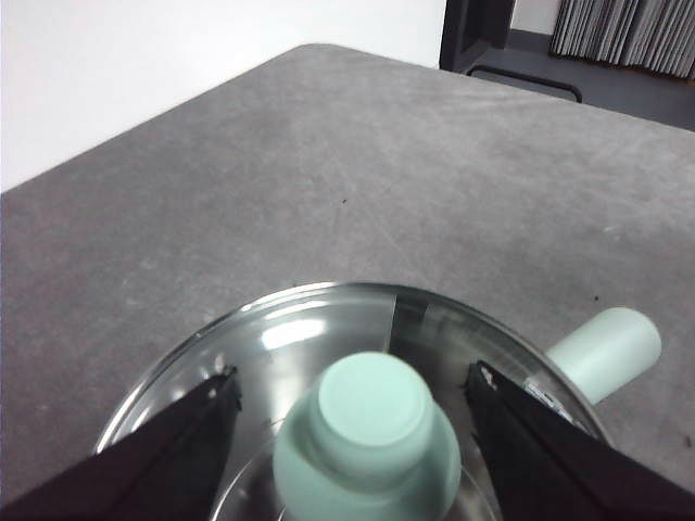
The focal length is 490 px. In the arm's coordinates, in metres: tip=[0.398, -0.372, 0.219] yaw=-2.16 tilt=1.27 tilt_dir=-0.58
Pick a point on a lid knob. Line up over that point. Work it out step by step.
Lid knob: at (368, 440)
Where the gripper would land: (359, 379)
Error right in the image ≈ 0.003 m
Error up in the image ≈ -0.017 m
Image right, in the arm's axes = (cos(yaw), sin(yaw)) = (cos(-2.16), sin(-2.16)) = (-0.556, -0.831)
Image up, in the arm's axes = (-sin(yaw), cos(yaw)) = (0.831, -0.556)
Move = error right * image right + error up * image up = 0.003 * (-0.556, -0.831) + (-0.017) * (0.831, -0.556) = (-0.016, 0.007) m
New position = tip + move = (0.398, -0.372) + (-0.016, 0.007) = (0.382, -0.365) m
Length of the move = sqrt((-0.016)^2 + 0.007^2) = 0.017 m
Lined up to begin with (within 0.02 m)? 0.017 < 0.02, so yes
